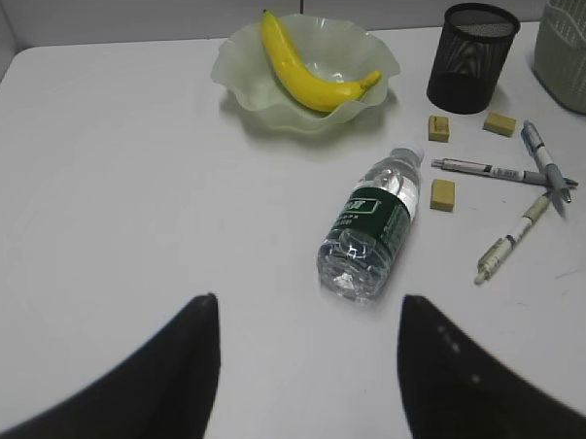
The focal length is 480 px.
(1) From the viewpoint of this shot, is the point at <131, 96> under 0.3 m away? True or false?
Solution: false
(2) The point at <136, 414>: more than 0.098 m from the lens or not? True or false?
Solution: false
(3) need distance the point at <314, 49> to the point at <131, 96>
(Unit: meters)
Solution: 0.240 m
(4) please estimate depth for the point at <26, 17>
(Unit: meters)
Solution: 0.629 m
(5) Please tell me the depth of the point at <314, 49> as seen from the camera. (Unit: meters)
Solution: 0.620 m
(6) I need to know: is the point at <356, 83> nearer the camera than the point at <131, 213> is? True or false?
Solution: false
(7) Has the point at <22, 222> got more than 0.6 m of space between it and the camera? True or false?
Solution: false
